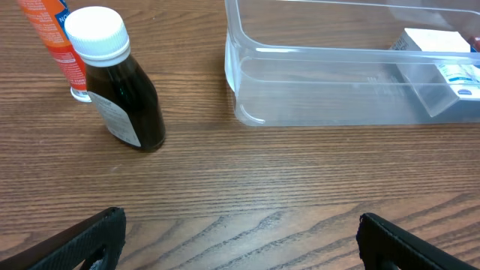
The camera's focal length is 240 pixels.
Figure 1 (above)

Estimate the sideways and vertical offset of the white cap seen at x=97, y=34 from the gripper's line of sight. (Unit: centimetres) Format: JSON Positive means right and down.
{"right_cm": -7.5, "down_cm": -6.4}
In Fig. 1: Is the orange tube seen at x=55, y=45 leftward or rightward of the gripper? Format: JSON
{"estimate": "left"}
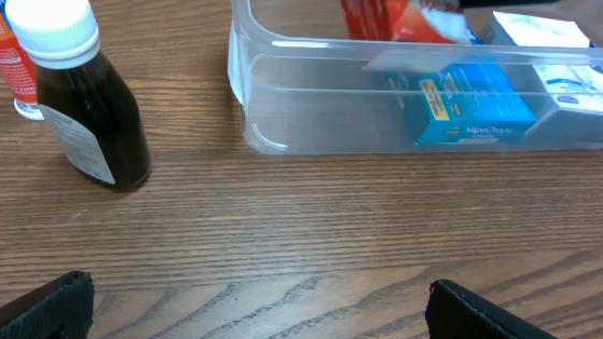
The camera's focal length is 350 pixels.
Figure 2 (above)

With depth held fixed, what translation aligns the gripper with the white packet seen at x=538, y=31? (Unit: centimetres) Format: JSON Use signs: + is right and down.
{"right_cm": 22.4, "down_cm": -4.8}
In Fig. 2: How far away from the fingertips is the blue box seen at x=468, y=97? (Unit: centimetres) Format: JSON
{"estimate_cm": 19.6}
